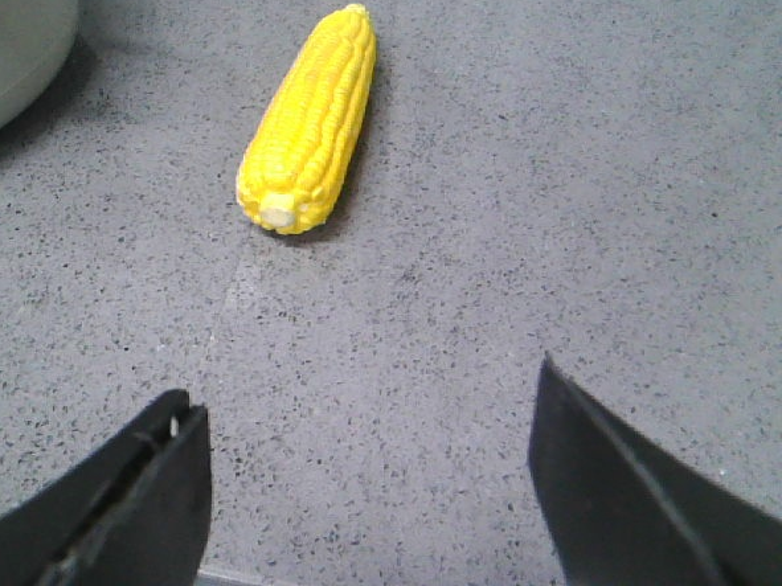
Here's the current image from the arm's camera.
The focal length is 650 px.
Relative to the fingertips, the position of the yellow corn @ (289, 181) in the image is higher.
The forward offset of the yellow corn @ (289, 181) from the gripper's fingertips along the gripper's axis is 0.194 m.
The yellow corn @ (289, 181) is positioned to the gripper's left.
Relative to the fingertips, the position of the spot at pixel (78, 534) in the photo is lower.
